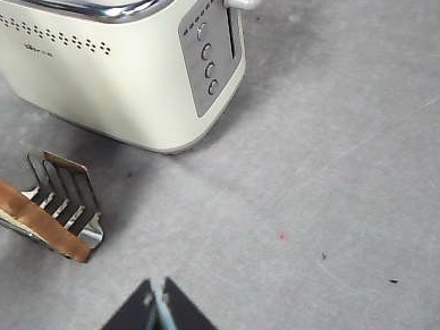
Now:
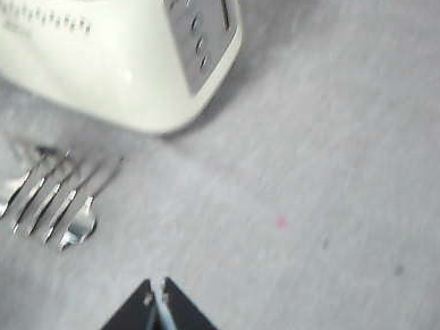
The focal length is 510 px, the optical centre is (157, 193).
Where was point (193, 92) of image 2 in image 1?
[200, 113]
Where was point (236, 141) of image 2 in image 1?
[239, 160]
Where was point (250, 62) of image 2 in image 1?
[252, 89]
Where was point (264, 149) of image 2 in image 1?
[266, 168]
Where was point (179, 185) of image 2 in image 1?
[185, 199]
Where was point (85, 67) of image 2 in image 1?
[102, 85]
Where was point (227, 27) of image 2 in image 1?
[233, 56]
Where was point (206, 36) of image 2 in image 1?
[215, 62]
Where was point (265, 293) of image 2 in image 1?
[267, 301]
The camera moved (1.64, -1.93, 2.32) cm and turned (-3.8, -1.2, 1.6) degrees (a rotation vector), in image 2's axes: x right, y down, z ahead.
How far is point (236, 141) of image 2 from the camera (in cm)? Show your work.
Same point in image 1: (239, 160)
Lens distortion: small
Corrected for the turn = (239, 160) rotated by (3.8, 1.2, -1.6) degrees = (249, 123)
Disparity in y = 123 − 141 = -18 px
Pixels from centre = 123 − 193 = -70 px
Depth = (focal length × move down − pixels from centre × move ahead) ÷ disparity = (510 × (-1.93) − (-70) × 2.32) ÷ (-18) = (-984.3 − (-162.4)) ÷ (-18) = -821.9 ÷ (-18) = 45.7 cm
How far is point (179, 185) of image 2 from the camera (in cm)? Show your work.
Same point in image 1: (185, 199)
Lens distortion: small
Corrected for the turn = (185, 199) rotated by (3.8, 1.2, -1.6) degrees = (195, 164)
Disparity in y = 164 − 185 = -21 px
Pixels from centre = 164 − 193 = -29 px
Depth = (focal length × move down − pixels from centre × move ahead) ÷ disparity = (510 × (-1.93) − (-29) × 2.32) ÷ (-21) = (-984.3 − (-67.28)) ÷ (-21) = -917.02 ÷ (-21) = 43.7 cm
